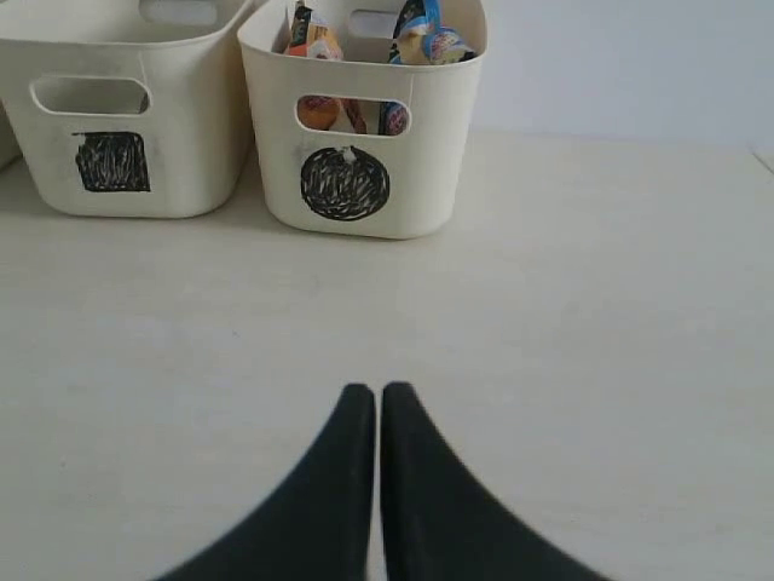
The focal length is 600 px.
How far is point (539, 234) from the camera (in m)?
0.492
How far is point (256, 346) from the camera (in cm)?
37.6
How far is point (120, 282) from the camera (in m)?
0.420
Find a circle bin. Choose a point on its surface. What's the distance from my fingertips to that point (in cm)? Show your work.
Where the fingertips would meet: at (381, 424), depth ≈ 12.0 cm
Circle bin: at (413, 168), depth ≈ 43.4 cm
Ahead = object depth − fingertip depth = 43.4 − 12.0 = 31.4 cm
Right of the fingertips ≈ 2.1 cm
Down from the fingertips ≈ -10.2 cm
Distance = √(ahead² + right² + down²) = √(31.4² + 2.1² + (-10.2)²) = 33.1 cm
